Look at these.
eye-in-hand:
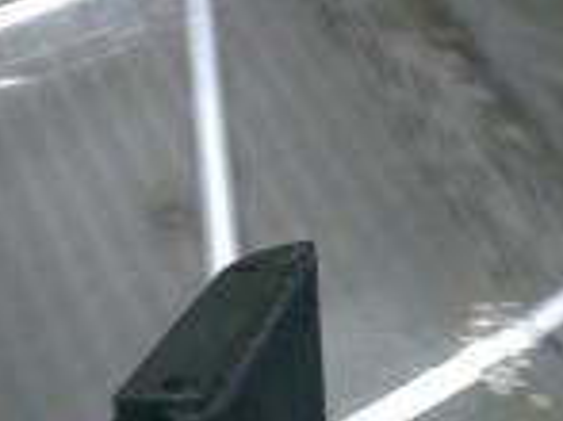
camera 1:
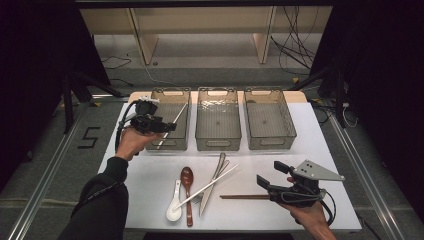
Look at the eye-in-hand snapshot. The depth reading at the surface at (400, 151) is twenty-six centimetres.
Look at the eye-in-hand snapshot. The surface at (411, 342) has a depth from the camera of twenty-three centimetres.
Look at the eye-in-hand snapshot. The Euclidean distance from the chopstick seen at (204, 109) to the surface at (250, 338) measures twenty centimetres.
